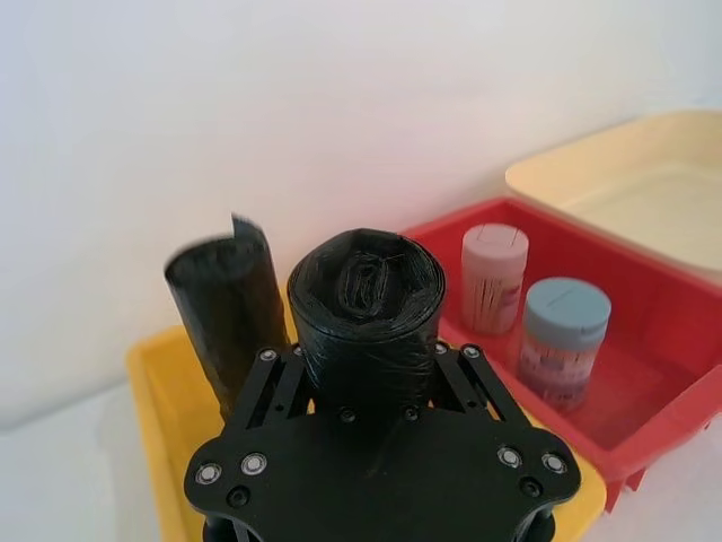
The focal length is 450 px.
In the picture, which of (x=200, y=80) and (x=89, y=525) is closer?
(x=89, y=525)

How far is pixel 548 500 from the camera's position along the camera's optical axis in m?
0.097

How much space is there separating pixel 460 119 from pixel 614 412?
0.979 ft

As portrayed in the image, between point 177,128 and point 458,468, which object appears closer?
point 458,468

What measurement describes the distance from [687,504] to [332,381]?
0.827ft

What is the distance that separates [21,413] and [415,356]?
0.365 metres

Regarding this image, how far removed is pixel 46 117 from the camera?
0.270 m

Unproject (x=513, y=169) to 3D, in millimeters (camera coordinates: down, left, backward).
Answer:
(-111, -167, -480)

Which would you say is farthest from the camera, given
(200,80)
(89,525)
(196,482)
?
(200,80)

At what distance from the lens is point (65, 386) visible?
35.5 cm

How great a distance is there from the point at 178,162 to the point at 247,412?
25.2 centimetres

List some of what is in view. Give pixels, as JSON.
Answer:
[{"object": "plain black roll", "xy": [227, 306]}]

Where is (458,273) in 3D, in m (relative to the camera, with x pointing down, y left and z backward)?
(0.001, -0.098, -0.443)

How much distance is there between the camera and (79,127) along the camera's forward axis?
11.11 inches

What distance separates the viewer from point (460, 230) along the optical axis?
43.5cm

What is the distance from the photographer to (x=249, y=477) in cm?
10.1

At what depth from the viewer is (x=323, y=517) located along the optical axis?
0.093 meters

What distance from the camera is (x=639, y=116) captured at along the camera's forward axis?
60.6 cm
